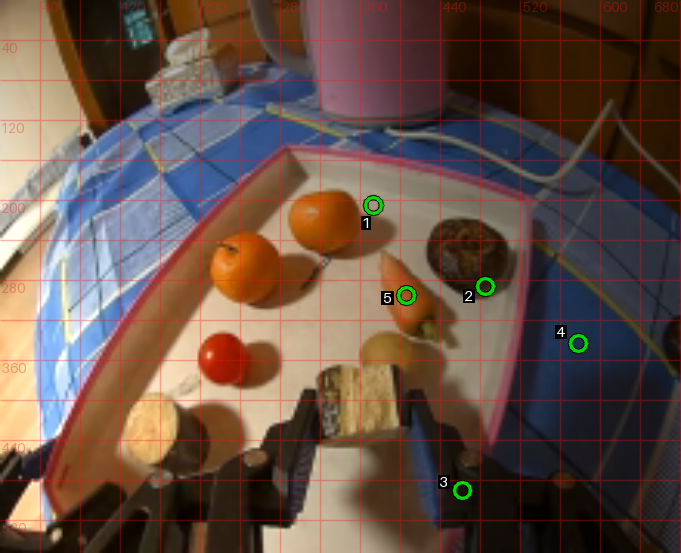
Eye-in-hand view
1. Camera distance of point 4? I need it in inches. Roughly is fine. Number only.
6
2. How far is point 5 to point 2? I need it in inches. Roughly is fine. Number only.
2
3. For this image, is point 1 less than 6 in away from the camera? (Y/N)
N.
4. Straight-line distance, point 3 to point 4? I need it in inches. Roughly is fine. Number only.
5
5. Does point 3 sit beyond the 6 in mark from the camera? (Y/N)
N.
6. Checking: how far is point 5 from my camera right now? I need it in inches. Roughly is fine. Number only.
6
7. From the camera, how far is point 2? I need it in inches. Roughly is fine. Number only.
6
